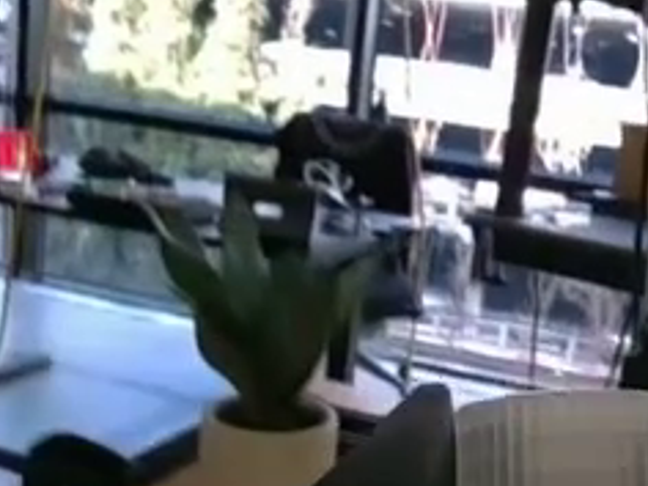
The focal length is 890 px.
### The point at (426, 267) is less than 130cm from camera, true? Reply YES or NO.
NO

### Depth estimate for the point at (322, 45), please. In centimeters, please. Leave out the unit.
368

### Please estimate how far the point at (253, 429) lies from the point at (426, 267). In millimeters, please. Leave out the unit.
2476

